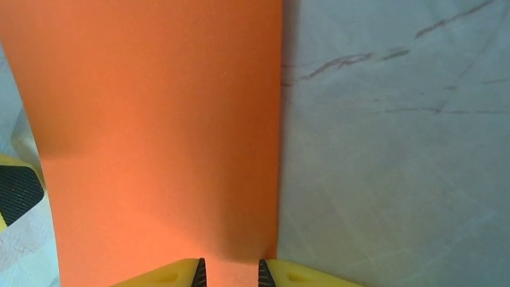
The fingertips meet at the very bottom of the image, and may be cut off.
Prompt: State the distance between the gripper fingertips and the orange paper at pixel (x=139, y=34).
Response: 65 millimetres

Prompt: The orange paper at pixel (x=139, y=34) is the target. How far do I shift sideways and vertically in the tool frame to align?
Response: left 22 millimetres, up 59 millimetres

